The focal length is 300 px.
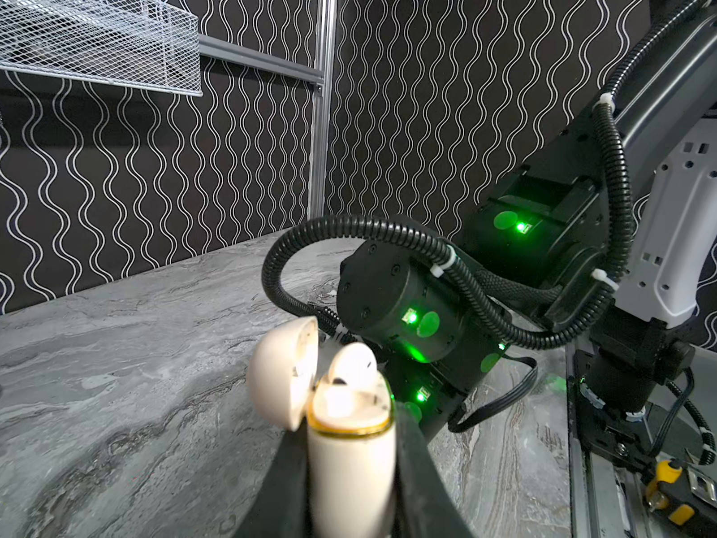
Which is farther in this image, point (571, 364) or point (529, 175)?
point (571, 364)

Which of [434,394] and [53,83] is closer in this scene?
[434,394]

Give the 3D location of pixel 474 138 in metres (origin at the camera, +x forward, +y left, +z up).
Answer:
(0.683, -0.269, 0.285)

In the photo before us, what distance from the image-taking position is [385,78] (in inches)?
30.07

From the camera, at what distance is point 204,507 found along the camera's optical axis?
26.7 centimetres

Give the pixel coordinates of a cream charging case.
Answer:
[351,458]

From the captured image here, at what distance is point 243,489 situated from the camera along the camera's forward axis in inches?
11.13

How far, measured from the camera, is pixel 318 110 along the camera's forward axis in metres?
0.881

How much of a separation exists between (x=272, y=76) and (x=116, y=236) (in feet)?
1.632

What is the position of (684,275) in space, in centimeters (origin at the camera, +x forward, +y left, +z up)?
(30.3, -32.6, -0.6)

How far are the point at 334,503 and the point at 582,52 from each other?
75.6cm

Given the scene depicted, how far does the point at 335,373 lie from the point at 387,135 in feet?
2.667

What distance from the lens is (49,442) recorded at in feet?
0.969

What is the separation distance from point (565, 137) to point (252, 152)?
71.4cm

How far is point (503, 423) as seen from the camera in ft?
1.246

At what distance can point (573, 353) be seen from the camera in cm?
52.1

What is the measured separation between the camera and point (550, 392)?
1.427 feet

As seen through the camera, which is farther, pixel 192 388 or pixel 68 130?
pixel 68 130
